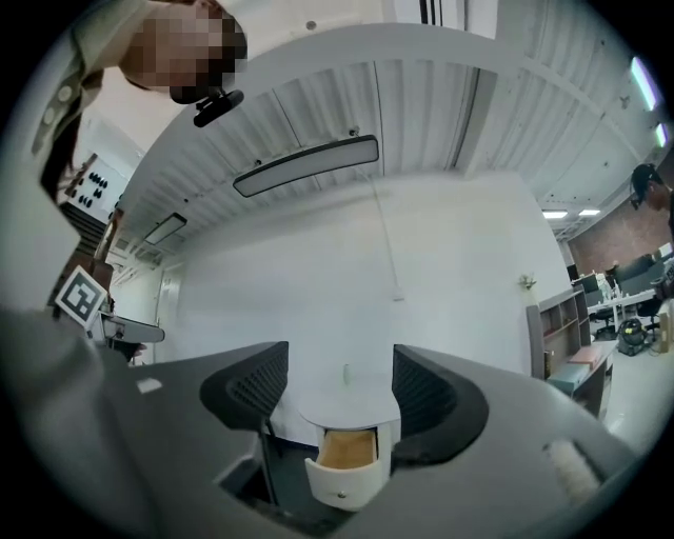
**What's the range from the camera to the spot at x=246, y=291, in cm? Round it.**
Roughly 143 cm

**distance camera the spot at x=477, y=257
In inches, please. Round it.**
Roughly 43 in

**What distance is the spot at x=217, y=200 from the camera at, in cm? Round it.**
Roughly 154 cm

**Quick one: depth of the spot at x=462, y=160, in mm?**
Roughly 1184 mm

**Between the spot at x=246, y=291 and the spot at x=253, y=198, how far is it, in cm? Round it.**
Roughly 105 cm

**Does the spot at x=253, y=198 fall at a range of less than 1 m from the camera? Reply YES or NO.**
NO

